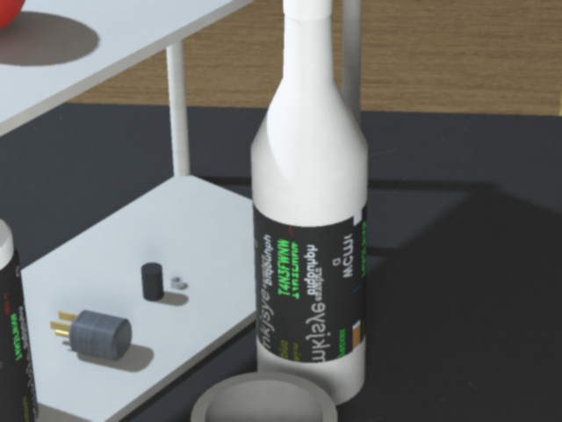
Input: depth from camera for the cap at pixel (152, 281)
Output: 1.20 m from the camera.
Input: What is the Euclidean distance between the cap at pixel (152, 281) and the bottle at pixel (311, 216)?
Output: Straight line: 0.21 m.
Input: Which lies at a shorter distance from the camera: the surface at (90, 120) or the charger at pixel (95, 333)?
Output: The charger at pixel (95, 333) is nearer the lens.
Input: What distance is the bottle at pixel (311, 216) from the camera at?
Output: Around 1.03 m.
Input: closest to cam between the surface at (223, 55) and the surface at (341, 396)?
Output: Closer: the surface at (341, 396)
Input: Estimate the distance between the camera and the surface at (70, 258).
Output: It's about 1.26 m away.
